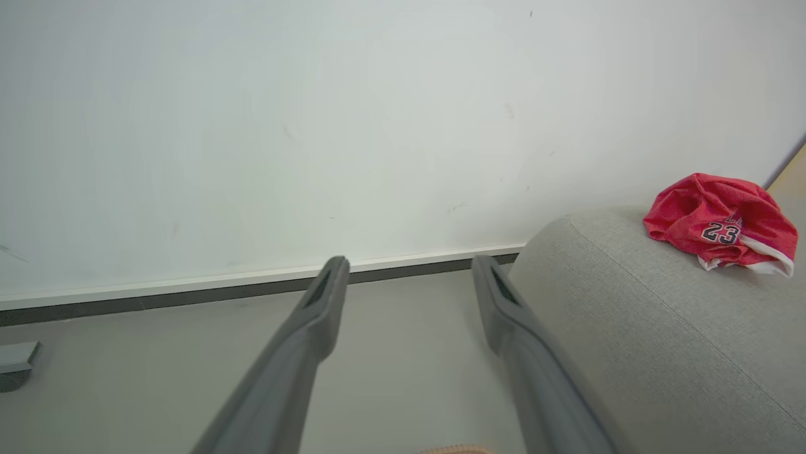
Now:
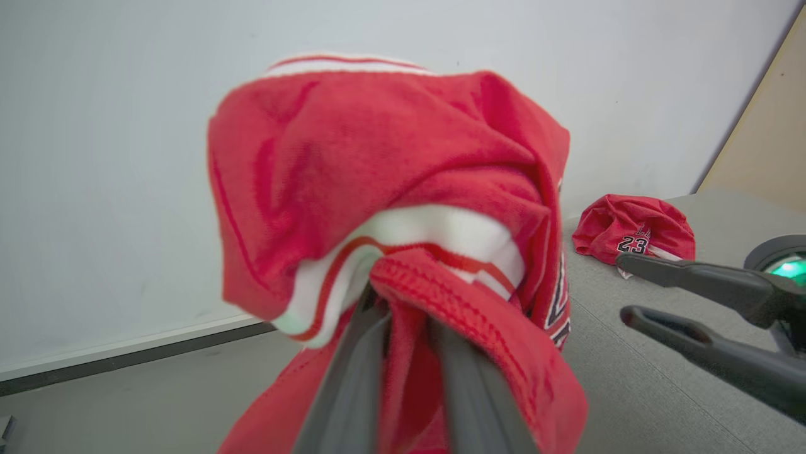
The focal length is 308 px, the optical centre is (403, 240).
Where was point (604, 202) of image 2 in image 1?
[691, 182]
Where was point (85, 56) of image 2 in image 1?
out of view
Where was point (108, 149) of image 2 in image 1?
[154, 72]
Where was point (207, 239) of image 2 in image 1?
[246, 184]
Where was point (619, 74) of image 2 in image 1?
[705, 53]
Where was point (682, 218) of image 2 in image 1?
[778, 209]
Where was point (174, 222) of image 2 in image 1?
[214, 161]
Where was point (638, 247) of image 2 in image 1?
[728, 235]
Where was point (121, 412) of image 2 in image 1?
[145, 351]
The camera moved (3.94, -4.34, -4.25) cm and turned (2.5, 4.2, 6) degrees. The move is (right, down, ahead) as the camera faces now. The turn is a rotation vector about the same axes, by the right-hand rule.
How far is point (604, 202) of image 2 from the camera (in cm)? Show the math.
Match in image 1: (691, 182)
Lens distortion: too large to triangulate
Estimated depth ≈ 49.7 cm
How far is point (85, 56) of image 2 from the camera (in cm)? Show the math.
Match in image 1: out of view, so can't triangulate
Estimated depth ≈ 37.3 cm
